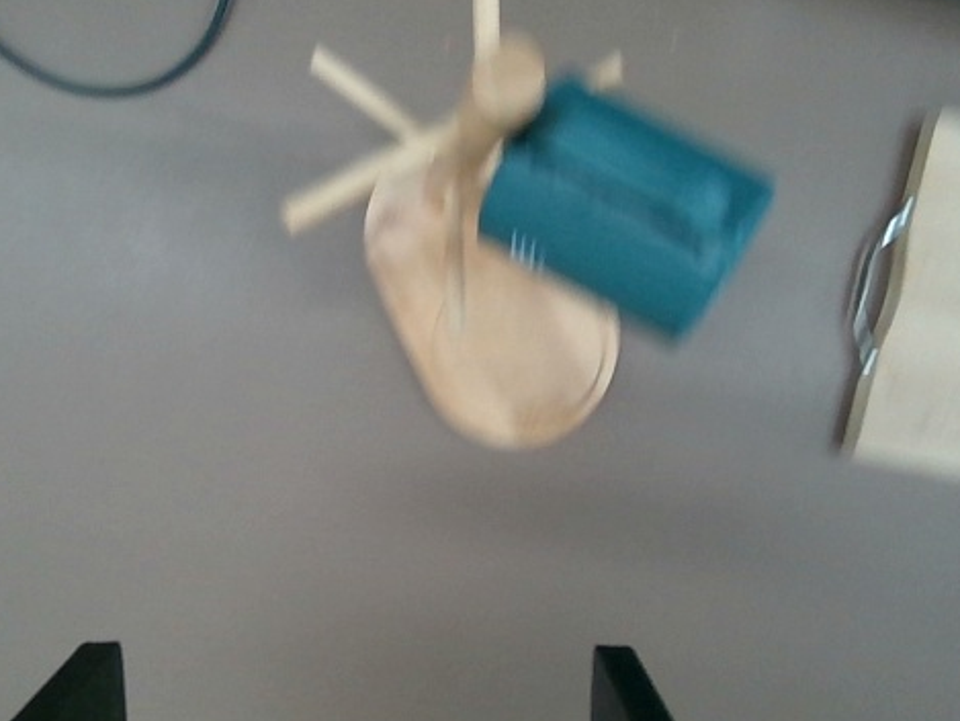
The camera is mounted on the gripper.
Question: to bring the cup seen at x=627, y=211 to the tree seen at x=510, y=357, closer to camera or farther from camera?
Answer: farther

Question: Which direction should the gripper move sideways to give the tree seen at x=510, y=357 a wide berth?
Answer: left

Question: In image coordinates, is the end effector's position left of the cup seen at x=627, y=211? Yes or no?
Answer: yes

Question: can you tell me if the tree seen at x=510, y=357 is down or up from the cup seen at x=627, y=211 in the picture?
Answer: down

